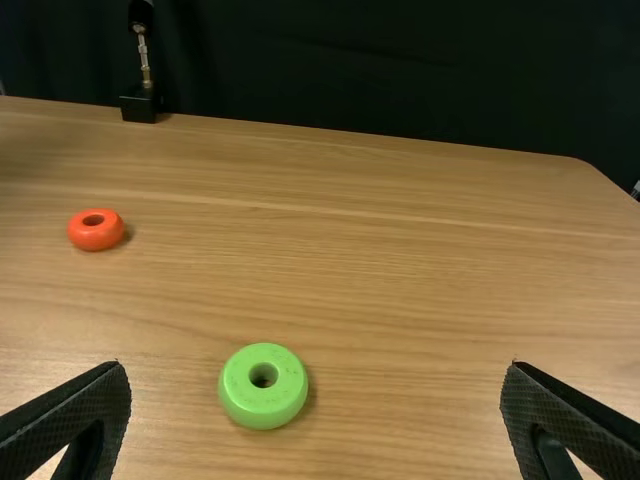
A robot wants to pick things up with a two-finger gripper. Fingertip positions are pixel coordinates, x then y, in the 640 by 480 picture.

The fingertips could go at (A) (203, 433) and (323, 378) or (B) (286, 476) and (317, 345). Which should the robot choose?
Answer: A

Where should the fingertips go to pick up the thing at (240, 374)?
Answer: [[201, 391], [323, 393]]

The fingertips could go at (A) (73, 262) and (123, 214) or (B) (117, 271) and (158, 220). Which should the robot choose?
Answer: A

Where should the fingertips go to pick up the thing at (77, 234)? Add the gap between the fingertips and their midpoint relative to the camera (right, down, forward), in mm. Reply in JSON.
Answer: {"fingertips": [[55, 245], [138, 227]], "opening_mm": 66, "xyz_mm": [-187, -5, 335]}

